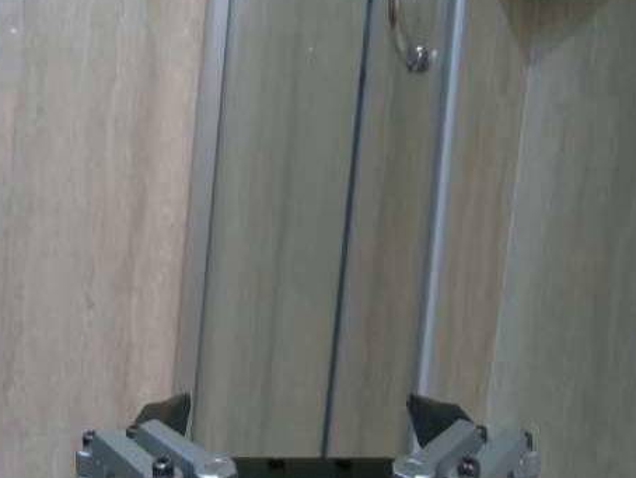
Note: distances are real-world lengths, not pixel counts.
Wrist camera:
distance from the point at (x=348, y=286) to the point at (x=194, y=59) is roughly 438 mm
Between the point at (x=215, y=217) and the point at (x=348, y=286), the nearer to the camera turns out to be the point at (x=348, y=286).
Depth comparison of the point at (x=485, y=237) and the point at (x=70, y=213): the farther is the point at (x=485, y=237).
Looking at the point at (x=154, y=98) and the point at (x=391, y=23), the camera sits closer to the point at (x=391, y=23).
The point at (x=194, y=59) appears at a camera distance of 725 mm.
